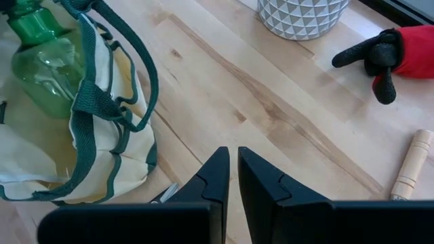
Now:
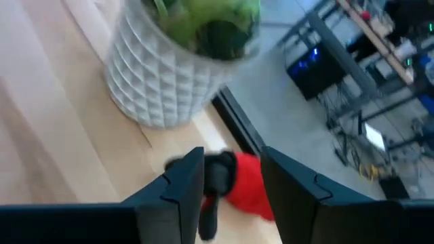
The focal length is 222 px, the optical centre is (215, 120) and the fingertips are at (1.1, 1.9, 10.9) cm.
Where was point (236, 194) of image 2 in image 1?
[407, 64]
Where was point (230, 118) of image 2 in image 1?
[381, 1]
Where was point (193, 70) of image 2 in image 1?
out of view
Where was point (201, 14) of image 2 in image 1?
out of view
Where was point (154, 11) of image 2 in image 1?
out of view
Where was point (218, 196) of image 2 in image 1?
[389, 70]
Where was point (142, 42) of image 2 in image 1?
out of view
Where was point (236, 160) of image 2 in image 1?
[399, 34]
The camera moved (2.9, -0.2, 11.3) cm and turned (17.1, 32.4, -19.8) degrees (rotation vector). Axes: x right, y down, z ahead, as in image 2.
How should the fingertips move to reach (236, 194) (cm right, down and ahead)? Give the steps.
Same point in image 1: (407, 64)
Lens distortion: small
With the camera's turn undone = (407, 64) rotated by (-17.1, -32.4, 19.8) degrees = (245, 170)
Parallax in y = 170 - 194 = -24 px
Pixels from centre = 170 - 120 = 50 px
Depth = (focal length · move down - pixels from centre · move ahead) / parallax = (222 · (-0.2) - 50 · 11.3) / (-24) = (-44.4 - 565) / (-24) = -609.4 / (-24) = 25.4 cm
Right of the camera = (x - centre x) · depth / focal length = (236 - 215) · 25.4 / 222 = 2.4 cm
Down from the camera = (y - centre y) · depth / focal length = (194 - 120) · 25.4 / 222 = 8.5 cm
From the fingertips = (right, down, depth) - fingertips = (2.4, 8.5, 25.4) - (1.1, 1.9, 10.9) = (1.3, 6.6, 14.5) cm
Would closing now pinch that exact spot? no
